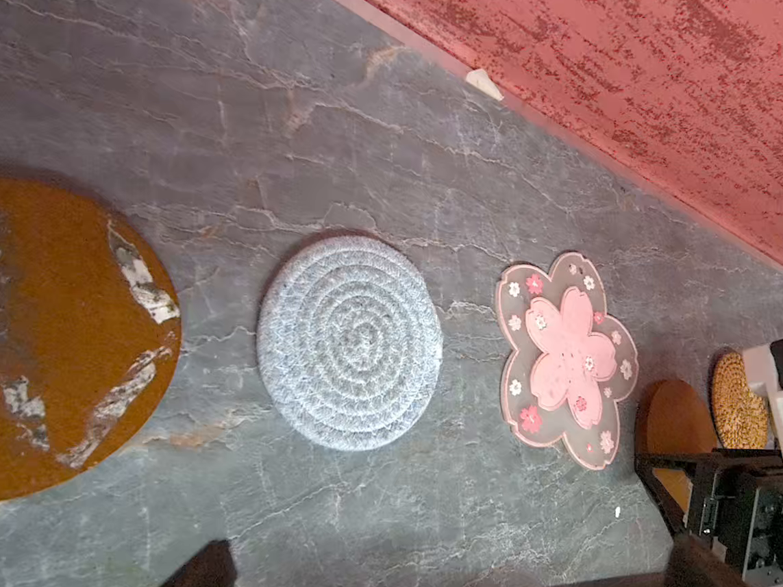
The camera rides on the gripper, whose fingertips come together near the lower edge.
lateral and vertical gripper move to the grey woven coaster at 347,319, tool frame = 5.4 centimeters to the left / 3.2 centimeters down.
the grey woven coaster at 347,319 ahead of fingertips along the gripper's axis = 15.3 centimeters.
